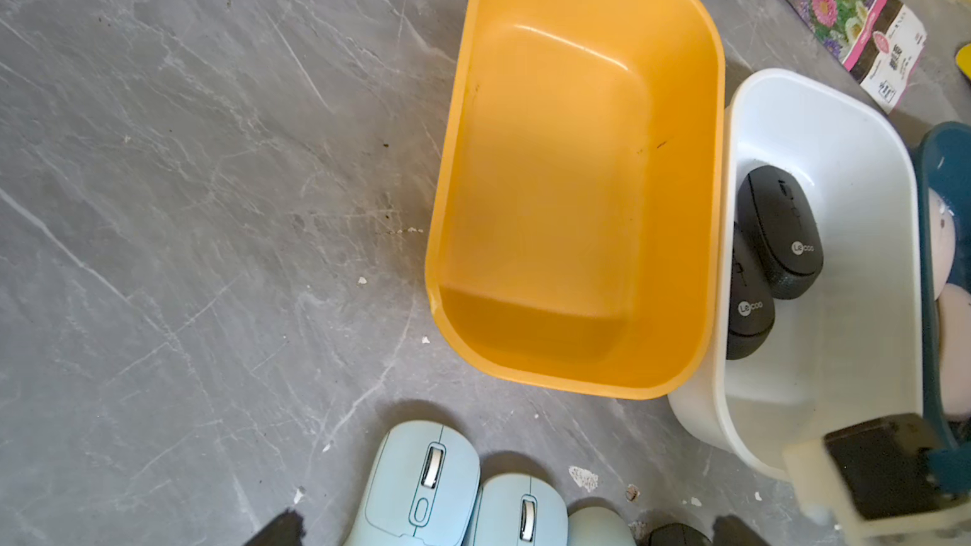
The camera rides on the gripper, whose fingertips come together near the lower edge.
Question: L/R offset to the yellow bin at (574,255) from the tips? Report lengths in centimeters. Reply in plain English.
Answer: Relative to the jaws, the side-to-side position of the yellow bin at (574,255) is 5.1 centimetres to the right.

Question: The white bin at (830,373) closer than 20 centimetres to the fingertips?
Answer: no

Question: How far do I need to slide sideways to line up with the black mouse at (776,218)? Report lengths in centimeters. Reply in plain English.
Answer: The side offset from the fingertips to the black mouse at (776,218) works out to 19.7 centimetres to the right.

Question: How far ahead of your fingertips is the black mouse at (776,218), counting only the way the gripper faces? Report lengths in centimeters. Reply in plain English.
Answer: The forward distance from the fingertips along the gripper's axis to the black mouse at (776,218) is 23.2 centimetres.

